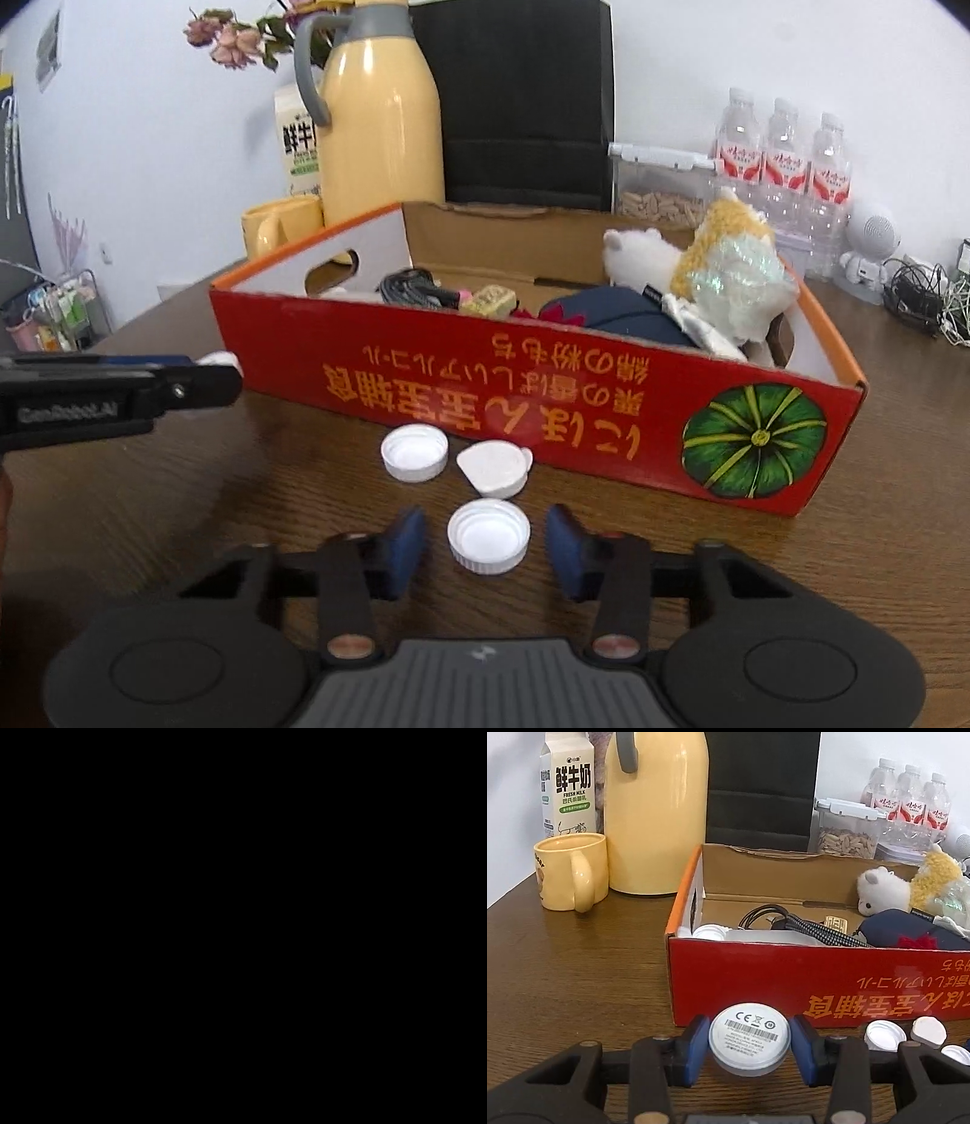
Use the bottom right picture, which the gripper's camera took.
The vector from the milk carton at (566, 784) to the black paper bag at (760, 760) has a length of 0.301 m.
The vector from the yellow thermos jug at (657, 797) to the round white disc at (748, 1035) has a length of 0.321 m.
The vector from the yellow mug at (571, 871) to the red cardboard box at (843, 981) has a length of 0.291 m.
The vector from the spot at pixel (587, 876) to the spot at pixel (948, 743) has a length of 0.746 m.
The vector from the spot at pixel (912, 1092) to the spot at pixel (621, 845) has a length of 0.405 m.
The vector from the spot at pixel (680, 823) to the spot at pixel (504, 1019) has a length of 0.297 m.
